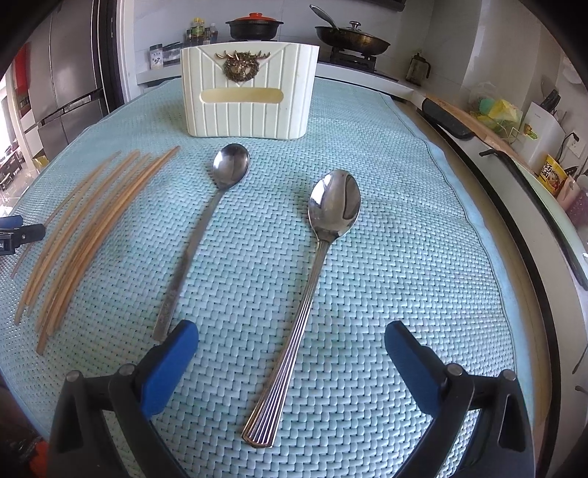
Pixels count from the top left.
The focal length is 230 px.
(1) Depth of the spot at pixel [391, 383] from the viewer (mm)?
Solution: 107 mm
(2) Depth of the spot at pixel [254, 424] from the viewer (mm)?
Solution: 89 mm
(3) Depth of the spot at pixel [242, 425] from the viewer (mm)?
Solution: 89 mm
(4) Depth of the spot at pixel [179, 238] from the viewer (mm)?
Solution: 154 mm
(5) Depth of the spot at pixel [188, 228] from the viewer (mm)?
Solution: 160 mm
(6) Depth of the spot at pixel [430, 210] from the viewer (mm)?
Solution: 209 mm
